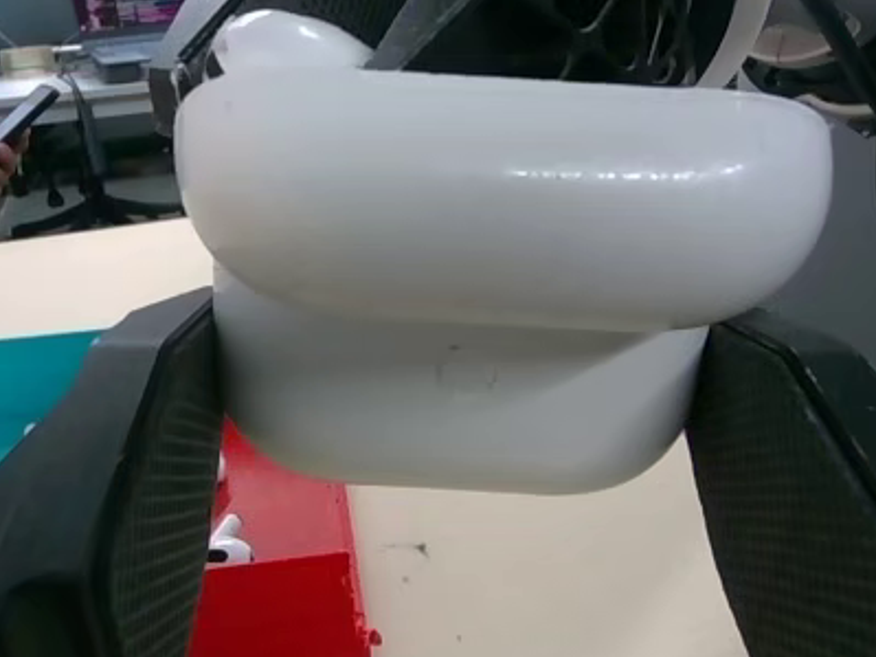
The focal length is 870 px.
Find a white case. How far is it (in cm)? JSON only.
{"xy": [492, 273], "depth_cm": 7.0}
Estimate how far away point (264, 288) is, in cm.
7.4
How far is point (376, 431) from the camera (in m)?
0.087
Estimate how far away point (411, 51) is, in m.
0.096
